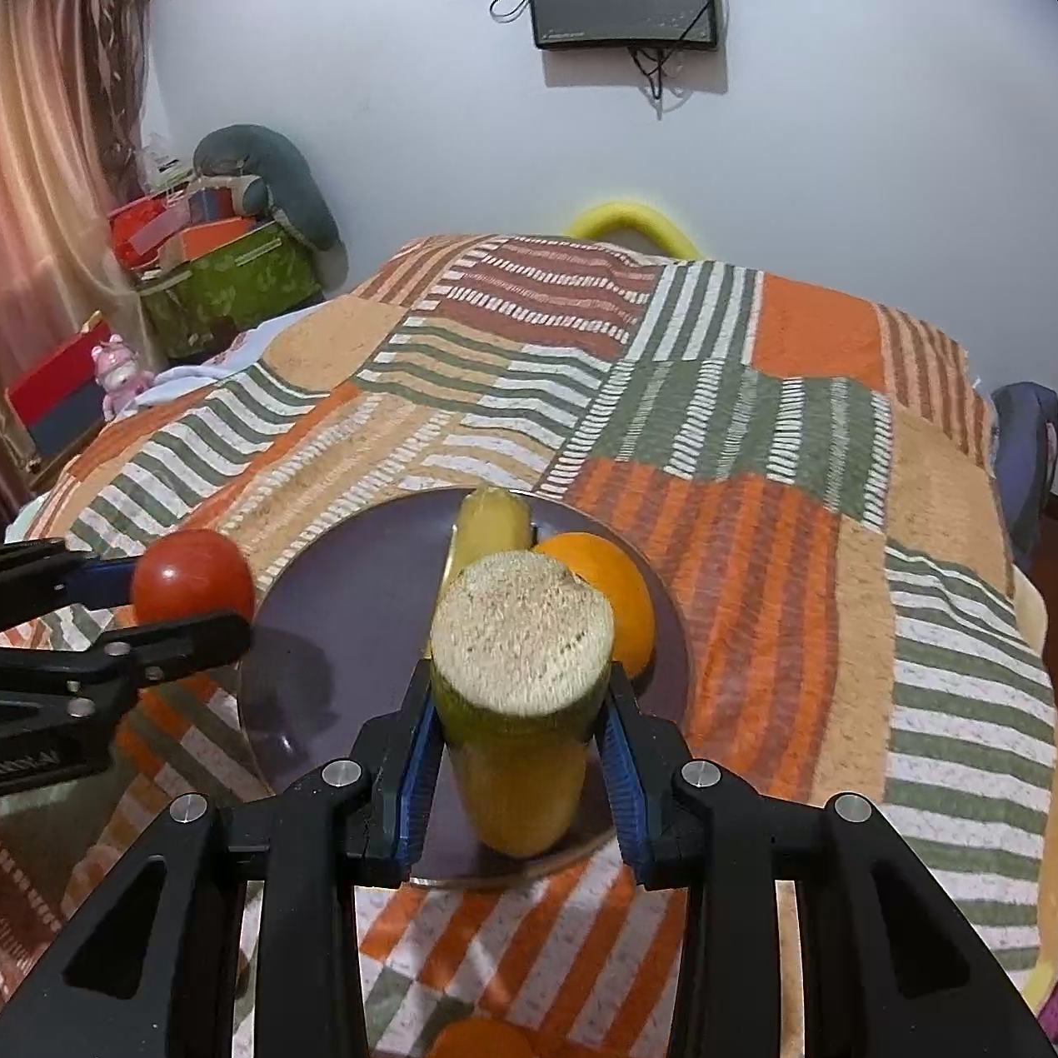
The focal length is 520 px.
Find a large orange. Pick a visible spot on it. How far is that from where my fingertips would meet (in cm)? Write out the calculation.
Where the fingertips would meet: at (519, 694), depth ≈ 12.9 cm
Large orange: at (606, 566), depth ≈ 18.4 cm
Ahead = object depth − fingertip depth = 18.4 − 12.9 = 5.5 cm
Right of the fingertips ≈ 3.1 cm
Down from the fingertips ≈ -3.1 cm
Straight-line distance = √(ahead² + right² + down²) = √(5.5² + 3.1² + (-3.1)²) = 7.0 cm
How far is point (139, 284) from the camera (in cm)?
114.0
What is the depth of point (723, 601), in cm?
22.8
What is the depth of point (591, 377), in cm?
37.5
